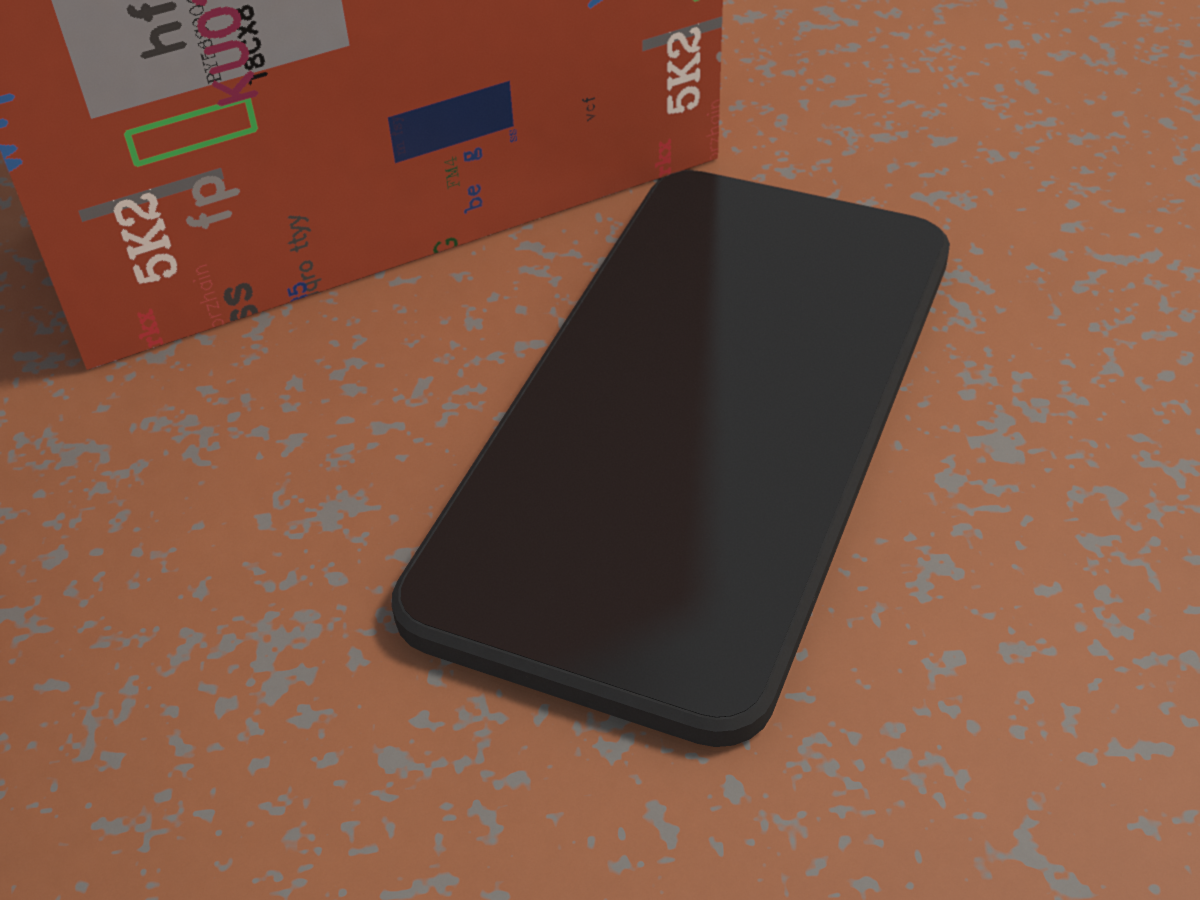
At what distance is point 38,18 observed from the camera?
0.918 ft

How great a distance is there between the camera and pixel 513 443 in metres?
0.30

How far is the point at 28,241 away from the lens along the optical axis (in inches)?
14.71

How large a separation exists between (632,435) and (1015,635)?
0.09m

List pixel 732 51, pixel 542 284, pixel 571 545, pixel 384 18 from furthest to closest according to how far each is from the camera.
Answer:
pixel 732 51
pixel 542 284
pixel 384 18
pixel 571 545

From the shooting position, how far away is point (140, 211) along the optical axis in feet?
1.04

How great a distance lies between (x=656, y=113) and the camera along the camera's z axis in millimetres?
368

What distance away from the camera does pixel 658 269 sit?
344 mm

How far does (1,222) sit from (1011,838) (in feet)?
0.96

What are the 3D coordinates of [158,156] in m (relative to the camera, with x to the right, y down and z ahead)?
(-0.095, -0.063, 0.311)

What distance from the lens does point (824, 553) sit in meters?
0.28

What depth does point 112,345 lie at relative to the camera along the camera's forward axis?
1.102 ft

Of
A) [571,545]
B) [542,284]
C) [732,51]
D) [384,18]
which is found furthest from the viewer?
[732,51]

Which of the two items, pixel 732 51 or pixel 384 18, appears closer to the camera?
pixel 384 18

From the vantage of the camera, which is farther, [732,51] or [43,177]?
[732,51]

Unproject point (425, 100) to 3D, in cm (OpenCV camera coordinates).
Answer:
(-4.0, -8.1, 33.3)

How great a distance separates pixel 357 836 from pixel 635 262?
156 millimetres

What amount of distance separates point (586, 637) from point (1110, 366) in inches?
5.62

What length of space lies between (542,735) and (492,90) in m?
0.16

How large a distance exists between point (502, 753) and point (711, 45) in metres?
0.19

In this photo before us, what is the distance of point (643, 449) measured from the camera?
0.994 ft

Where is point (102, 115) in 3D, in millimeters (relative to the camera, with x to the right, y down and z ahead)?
(-103, -69, 299)

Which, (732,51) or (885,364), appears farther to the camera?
(732,51)
